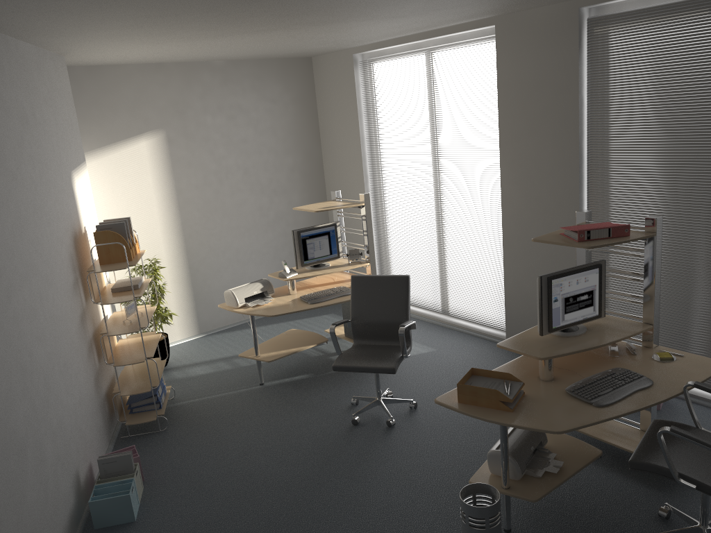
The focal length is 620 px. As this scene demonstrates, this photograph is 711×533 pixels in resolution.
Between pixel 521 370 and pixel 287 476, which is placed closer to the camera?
pixel 521 370

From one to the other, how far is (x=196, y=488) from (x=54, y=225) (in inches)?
79.7

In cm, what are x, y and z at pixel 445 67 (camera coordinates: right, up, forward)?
(86, 190, 589)

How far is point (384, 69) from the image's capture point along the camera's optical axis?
22.1 ft

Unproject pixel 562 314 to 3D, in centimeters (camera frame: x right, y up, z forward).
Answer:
(125, -29, 372)

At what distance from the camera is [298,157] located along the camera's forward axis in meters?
7.50

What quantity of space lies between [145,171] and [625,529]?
534cm

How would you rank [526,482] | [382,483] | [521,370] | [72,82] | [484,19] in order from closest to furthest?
[526,482], [521,370], [382,483], [484,19], [72,82]

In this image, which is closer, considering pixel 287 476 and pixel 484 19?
pixel 287 476

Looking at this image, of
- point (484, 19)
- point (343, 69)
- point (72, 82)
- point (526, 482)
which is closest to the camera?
point (526, 482)

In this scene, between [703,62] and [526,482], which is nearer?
[526,482]

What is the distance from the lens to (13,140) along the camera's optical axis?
364 centimetres

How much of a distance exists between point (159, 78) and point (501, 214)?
374cm

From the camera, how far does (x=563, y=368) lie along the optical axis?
370 centimetres

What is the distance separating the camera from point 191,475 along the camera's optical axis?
14.1ft

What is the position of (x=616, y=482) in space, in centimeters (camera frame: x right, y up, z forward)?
(160, -132, 377)

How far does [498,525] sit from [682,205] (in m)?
2.71

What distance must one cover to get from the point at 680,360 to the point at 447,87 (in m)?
3.51

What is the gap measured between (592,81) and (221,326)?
4.70 metres

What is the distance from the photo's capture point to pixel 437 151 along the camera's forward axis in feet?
20.9

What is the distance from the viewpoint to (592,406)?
3.24 m

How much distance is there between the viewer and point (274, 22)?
432 centimetres

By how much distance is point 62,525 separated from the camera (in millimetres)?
3558
